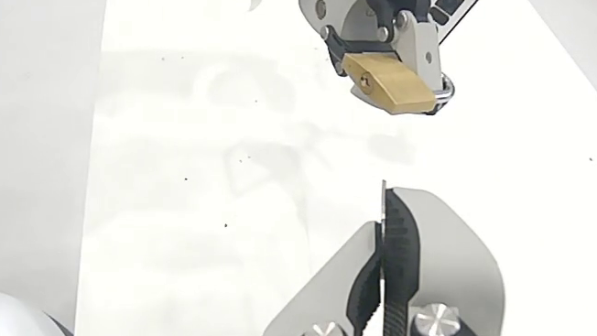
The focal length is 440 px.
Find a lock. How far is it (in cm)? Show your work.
Pixel: (389, 83)
Edges: (346, 55), (427, 112)
Size in pixels = √((427 - 346)² + (112 - 55)²) = 99 px
True size ≈ 5.4 cm
Depth = focal length · true size / size in pixels = 440 · 5.4 / 99 = 24.0 cm
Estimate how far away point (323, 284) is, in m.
0.10
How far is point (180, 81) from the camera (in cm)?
49.1
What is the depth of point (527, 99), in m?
0.54
